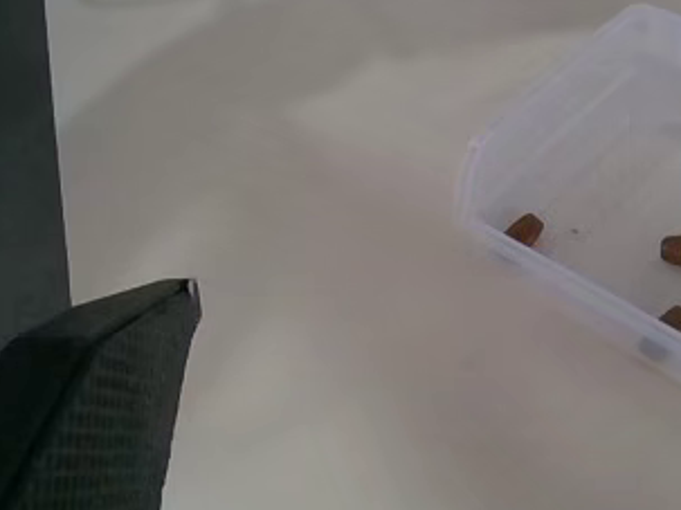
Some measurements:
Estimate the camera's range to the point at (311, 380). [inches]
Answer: 10.8in
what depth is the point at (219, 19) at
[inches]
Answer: 16.3in
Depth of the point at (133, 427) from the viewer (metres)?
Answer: 0.084m
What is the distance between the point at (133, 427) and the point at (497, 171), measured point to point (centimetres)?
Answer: 24.1cm
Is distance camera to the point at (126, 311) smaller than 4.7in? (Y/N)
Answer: Y
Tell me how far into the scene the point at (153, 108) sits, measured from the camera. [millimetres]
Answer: 379mm
